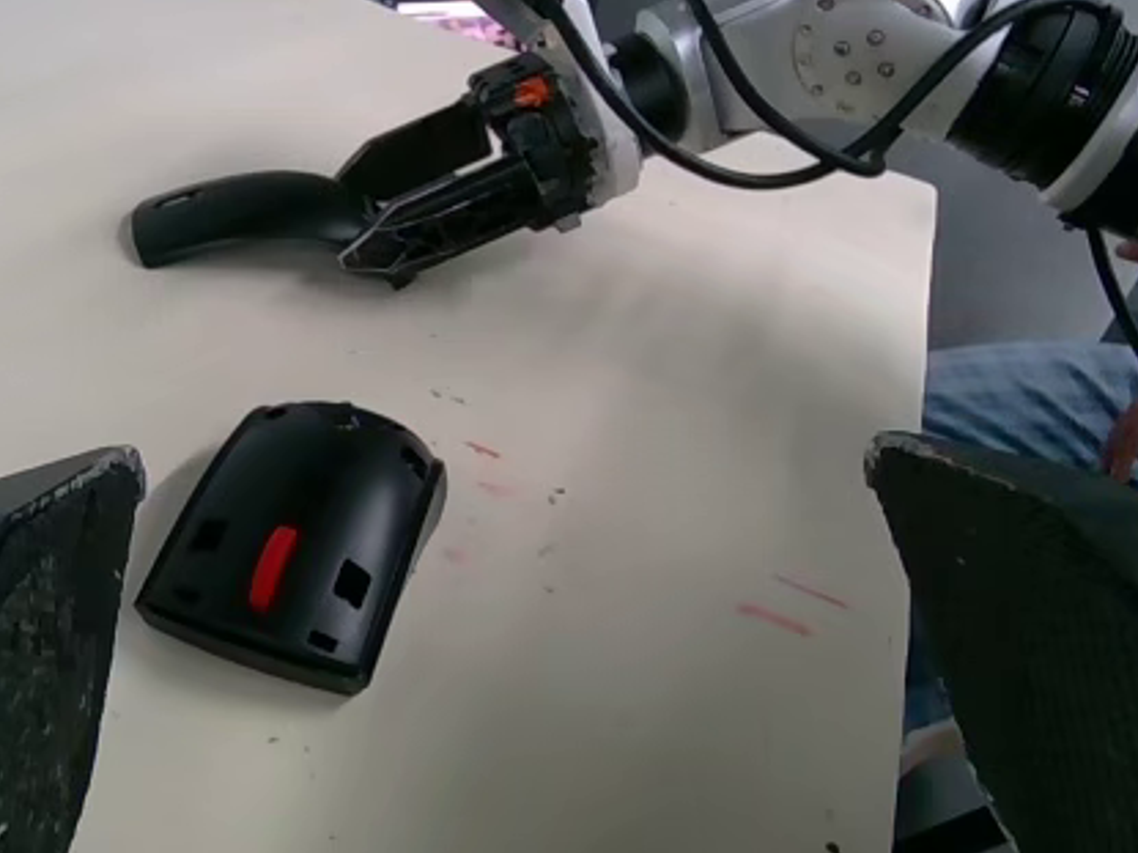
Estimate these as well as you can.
Q: How wide is the black mouse from the gripper's point of view?
A: 5.5 cm
Q: How far away does the black mouse sit from the point where this was shot?
A: 25.3 cm
